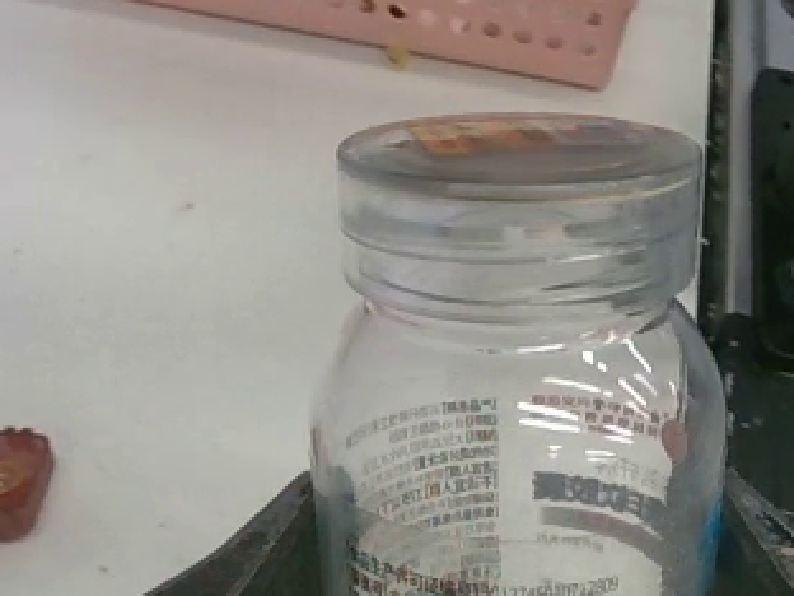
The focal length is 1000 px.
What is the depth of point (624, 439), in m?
0.10
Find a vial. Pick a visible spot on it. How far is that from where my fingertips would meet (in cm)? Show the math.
Where the fingertips would meet: at (521, 491), depth ≈ 14.9 cm
Vial: at (515, 342), depth ≈ 9.6 cm
Forward = object depth − fingertip depth = 9.6 − 14.9 = -5.3 cm
Right of the fingertips ≈ 0.0 cm
Down from the fingertips ≈ -2.1 cm
Total distance = √(forward² + right² + down²) = √((-5.3)² + 0.0² + (-2.1)²) = 5.7 cm
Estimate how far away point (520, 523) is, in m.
0.10
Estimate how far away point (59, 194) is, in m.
0.38
